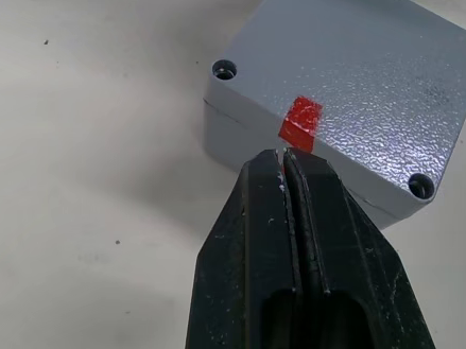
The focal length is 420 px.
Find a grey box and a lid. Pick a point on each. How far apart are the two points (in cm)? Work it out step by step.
Grey box: pixel (241, 135), depth ~ 14.5 cm
Lid: pixel (367, 75), depth ~ 13.7 cm
Gap across the image ~ 4.6 cm
Depth gap = 14.5 - 13.7 = 0.8 cm
Distance = sqrt(gap across the image**2 + depth gap**2) = sqrt(4.6**2 + 0.8**2) = 4.7 cm
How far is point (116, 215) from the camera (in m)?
0.160
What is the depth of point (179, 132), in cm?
17.9
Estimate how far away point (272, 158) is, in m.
0.089
